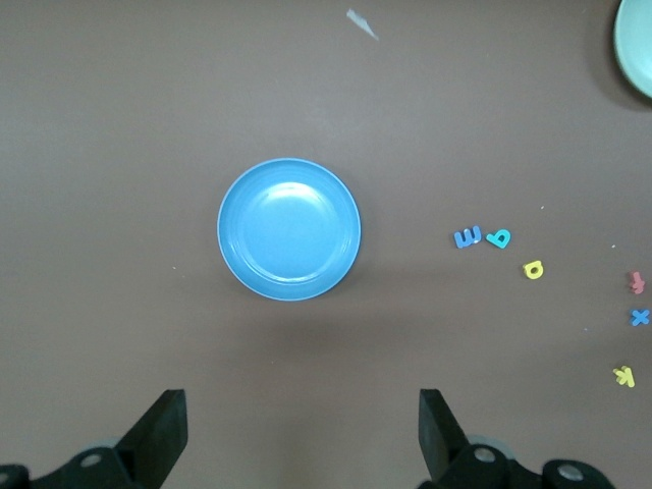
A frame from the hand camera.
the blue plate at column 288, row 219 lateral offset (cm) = 4.7 to the left
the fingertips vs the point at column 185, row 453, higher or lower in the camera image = higher
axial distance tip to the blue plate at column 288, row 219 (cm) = 40.0
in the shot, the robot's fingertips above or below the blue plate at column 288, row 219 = below
